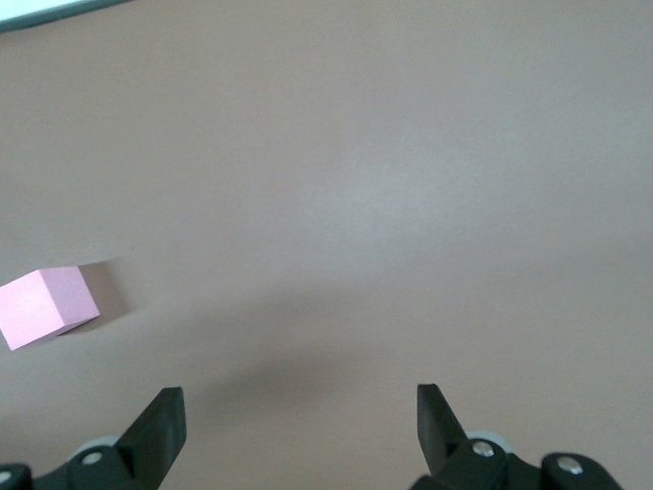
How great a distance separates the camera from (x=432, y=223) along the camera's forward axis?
1.443 feet

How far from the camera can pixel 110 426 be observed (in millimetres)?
441

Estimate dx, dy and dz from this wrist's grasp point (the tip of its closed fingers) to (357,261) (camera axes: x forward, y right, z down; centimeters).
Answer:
(27.6, 4.3, -4.3)

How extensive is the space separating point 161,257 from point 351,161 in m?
0.24

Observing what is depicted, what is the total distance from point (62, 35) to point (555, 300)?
25.00 inches

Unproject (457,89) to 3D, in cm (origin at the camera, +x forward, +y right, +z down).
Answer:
(44.1, 14.5, -17.7)

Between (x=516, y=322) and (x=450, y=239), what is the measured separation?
0.387ft

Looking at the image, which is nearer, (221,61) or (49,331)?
(49,331)

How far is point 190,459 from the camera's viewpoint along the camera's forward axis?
1.442ft

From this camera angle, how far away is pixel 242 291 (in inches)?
17.37

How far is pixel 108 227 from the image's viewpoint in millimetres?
445

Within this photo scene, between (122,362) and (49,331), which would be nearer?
(49,331)

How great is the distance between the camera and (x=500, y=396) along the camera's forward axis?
0.44 meters

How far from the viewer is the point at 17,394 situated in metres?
0.44

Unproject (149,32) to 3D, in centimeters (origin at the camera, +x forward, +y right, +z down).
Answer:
(44.8, -20.5, -24.6)

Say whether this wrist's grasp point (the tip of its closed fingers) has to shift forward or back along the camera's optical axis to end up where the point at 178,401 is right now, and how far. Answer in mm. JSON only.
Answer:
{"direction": "back", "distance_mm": 22}

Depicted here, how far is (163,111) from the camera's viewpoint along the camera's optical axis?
0.45 m

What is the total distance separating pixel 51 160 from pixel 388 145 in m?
0.38

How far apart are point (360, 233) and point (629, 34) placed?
0.37 m

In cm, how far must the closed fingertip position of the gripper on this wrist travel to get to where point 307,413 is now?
30.3

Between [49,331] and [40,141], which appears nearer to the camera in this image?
[49,331]

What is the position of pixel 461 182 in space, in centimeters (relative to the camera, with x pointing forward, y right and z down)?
(44.0, 14.8, -7.2)

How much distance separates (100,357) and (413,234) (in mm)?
379

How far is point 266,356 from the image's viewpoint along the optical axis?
0.44 m

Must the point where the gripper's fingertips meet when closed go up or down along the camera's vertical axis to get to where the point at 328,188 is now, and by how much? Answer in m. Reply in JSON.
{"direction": "up", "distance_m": 0.125}
